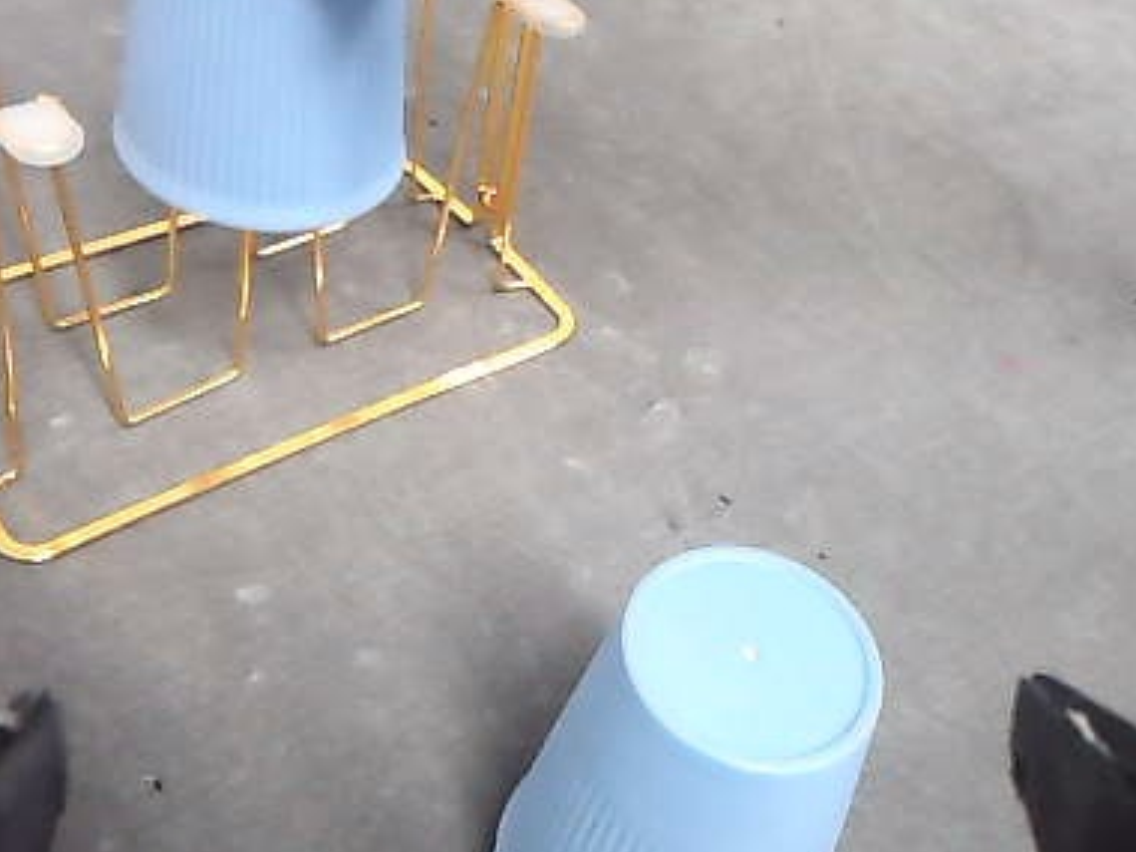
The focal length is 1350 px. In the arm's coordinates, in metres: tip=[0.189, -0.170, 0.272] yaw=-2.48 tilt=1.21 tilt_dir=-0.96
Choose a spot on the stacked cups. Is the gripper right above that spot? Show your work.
Stacked cups: pixel (695, 802)
Where the gripper would land: below the image
Offset right in the image ≈ 0.049 m
Offset up in the image ≈ 0.082 m
Image right, in the arm's axes = (cos(yaw), sin(yaw)) = (cos(-2.48), sin(-2.48)) = (-0.789, -0.614)
Image up, in the arm's axes = (-sin(yaw), cos(yaw)) = (0.614, -0.789)
Move = offset right × image right + offset up × image up = 0.049 × (-0.789, -0.614) + 0.082 × (0.614, -0.789) = (0.012, -0.095) m
New position = tip + move = (0.189, -0.170) + (0.012, -0.095) = (0.201, -0.265) m
Length of the move = √(0.012² + (-0.095)²) = 0.096 m
Lined up (within 0.02 m)? 0.096 ≥ 0.02, so no
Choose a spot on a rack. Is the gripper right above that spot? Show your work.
Rack: pixel (133, 321)
Where the gripper would land: below the image
Offset right in the image ≈ -0.123 m
Offset up in the image ≈ 0.322 m
Image right, in the arm's axes = (cos(yaw), sin(yaw)) = (cos(-2.48), sin(-2.48)) = (-0.789, -0.614)
Image up, in the arm's axes = (-sin(yaw), cos(yaw)) = (0.614, -0.789)
Move = offset right × image right + offset up × image up = -0.123 × (-0.789, -0.614) + 0.322 × (0.614, -0.789) = (0.295, -0.179) m
New position = tip + move = (0.189, -0.170) + (0.295, -0.179) = (0.484, -0.349) m
Length of the move = √(0.295² + (-0.179)²) = 0.345 m
Lined up (within 0.02 m)? 0.345 ≥ 0.02, so no
